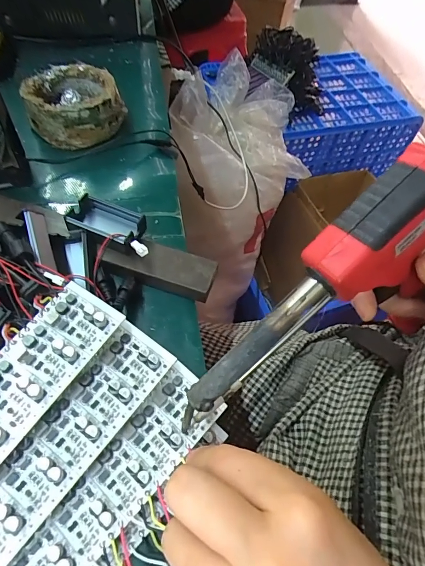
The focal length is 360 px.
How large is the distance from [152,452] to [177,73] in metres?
0.57

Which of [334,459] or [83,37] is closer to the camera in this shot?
[334,459]

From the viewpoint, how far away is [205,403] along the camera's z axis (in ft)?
0.57

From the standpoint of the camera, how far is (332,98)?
107.2cm

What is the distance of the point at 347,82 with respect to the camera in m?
1.12

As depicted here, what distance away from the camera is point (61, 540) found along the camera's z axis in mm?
172

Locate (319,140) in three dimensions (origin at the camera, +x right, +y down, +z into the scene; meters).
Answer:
(0.287, -0.385, 0.973)

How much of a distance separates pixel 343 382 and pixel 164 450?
198 millimetres

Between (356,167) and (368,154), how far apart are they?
47mm

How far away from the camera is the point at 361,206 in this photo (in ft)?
0.56

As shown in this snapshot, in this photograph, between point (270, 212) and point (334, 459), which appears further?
point (270, 212)

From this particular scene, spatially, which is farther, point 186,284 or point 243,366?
point 186,284

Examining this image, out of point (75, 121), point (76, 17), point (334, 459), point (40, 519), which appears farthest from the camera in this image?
point (76, 17)

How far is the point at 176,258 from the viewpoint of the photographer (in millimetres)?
267

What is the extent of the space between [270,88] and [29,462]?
82.5 cm

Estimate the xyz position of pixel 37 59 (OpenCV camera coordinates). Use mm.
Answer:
(-203, -259, 419)

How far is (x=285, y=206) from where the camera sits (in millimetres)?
992

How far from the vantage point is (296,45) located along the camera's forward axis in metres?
0.92

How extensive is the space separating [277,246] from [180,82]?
0.55 meters

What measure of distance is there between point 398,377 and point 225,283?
20.63 inches

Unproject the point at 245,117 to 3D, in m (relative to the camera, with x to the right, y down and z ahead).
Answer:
(0.064, -0.326, 0.710)

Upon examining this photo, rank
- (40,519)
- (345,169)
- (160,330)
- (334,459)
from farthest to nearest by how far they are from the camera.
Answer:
(345,169) > (334,459) > (160,330) > (40,519)

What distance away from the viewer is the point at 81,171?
12.98 inches
